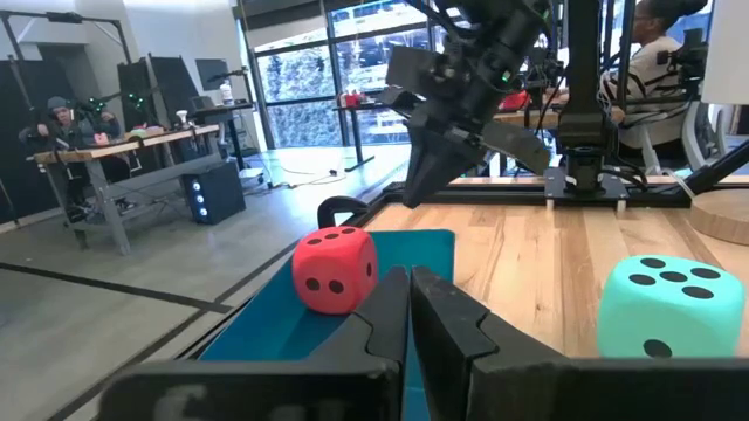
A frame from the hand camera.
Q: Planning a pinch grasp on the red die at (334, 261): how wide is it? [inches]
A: about 4 in
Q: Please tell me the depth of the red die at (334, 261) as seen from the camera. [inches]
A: about 16 in
